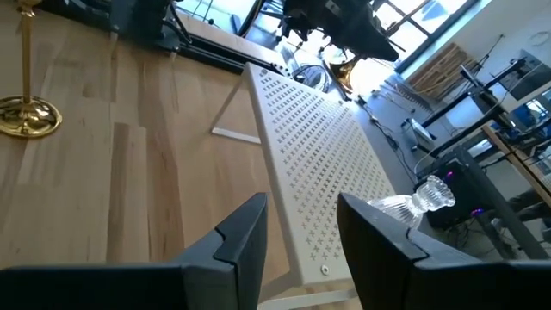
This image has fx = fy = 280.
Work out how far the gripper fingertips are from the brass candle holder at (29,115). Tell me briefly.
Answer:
From the end effector fingertips to the brass candle holder at (29,115) it is 0.397 meters.
